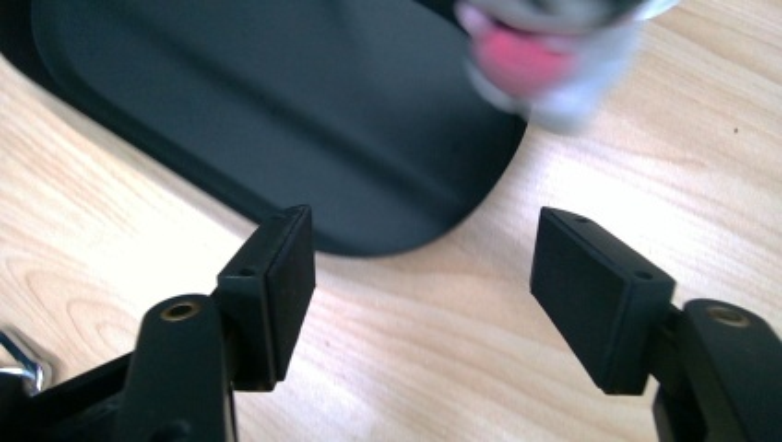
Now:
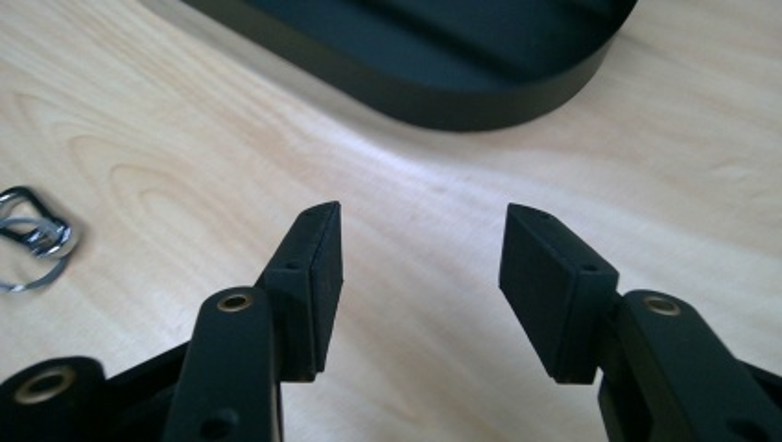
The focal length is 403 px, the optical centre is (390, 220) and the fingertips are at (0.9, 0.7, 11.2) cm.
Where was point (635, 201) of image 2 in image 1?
[518, 321]
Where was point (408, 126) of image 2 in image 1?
[320, 254]
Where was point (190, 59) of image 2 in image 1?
[118, 184]
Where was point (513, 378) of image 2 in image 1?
out of view
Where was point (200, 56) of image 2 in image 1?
[125, 179]
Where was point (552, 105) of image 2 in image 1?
[453, 222]
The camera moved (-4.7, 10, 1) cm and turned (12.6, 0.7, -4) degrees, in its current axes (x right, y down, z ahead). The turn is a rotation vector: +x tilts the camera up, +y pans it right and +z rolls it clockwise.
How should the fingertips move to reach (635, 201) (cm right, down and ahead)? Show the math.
Same point in image 1: (518, 321)
Lens distortion: small
Without the rotation = (518, 321) rotated by (-12.6, -0.7, 4) degrees = (512, 431)
Shift in y = 431 - 201 = 230 px
Pixels from centre = 431 - 220 = 211 px
Depth = (focal length * move down - pixels from centre * move ahead) / shift = (403 * 10 - 211 * 1) / 230 = (4030 - 211) / 230 = 3819 / 230 = 16.6 cm
Right of the camera = (x - centre x) * depth / focal length = (635 - 390) * 16.6 / 403 = 10.1 cm
Down from the camera = (y - centre y) * depth / focal length = (201 - 220) * 16.6 / 403 = -0.8 cm
From the fingertips = (right, down, depth) - fingertips = (10.1, -0.8, 16.6) - (0.9, 0.7, 11.2) = (9.2, -1.5, 5.4) cm
Would the fingertips close on that exact spot? no
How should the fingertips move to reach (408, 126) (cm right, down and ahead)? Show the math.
Same point in image 1: (320, 254)
Lens distortion: small
Without the rotation = (320, 254) rotated by (-12.6, -0.7, 4) degrees = (306, 341)
Shift in y = 341 - 126 = 215 px
Pixels from centre = 341 - 220 = 121 px
Depth = (focal length * move down - pixels from centre * move ahead) / shift = (403 * 10 - 121 * 1) / 215 = (4030 - 121) / 215 = 3909 / 215 = 18.2 cm
Right of the camera = (x - centre x) * depth / focal length = (408 - 390) * 18.2 / 403 = 0.8 cm
Down from the camera = (y - centre y) * depth / focal length = (126 - 220) * 18.2 / 403 = -4.2 cm
From the fingertips = (right, down, depth) - fingertips = (0.8, -4.2, 18.2) - (0.9, 0.7, 11.2) = (-0.1, -4.9, 7.0) cm
Would the fingertips close on that exact spot? no
